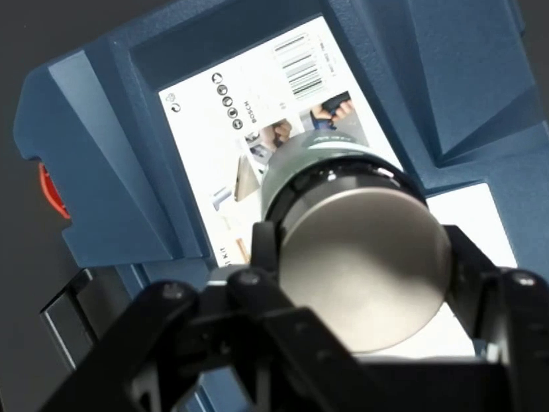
Query: What's the range from the camera to the point at (12, 4)?
A) 143 cm B) 34 cm C) 70 cm
Result: B
Query: I'd like to know the distance between the point at (408, 109) and the point at (12, 4).
A) 29 cm B) 19 cm
Result: A
Query: So how far away from us is the point at (478, 330) in this picture?
A) 28 cm B) 14 cm C) 56 cm D) 7 cm
Result: B
Query: What's the camera depth reading for the point at (57, 379)?
A) 28 cm B) 40 cm
Result: B
Query: Is the point at (506, 241) or the point at (215, 365) the nearer one?
A) the point at (506, 241) B) the point at (215, 365)
Result: B
Query: I'd like to know the distance between the point at (478, 330) and the point at (183, 187).
A) 9 cm B) 18 cm
Result: B
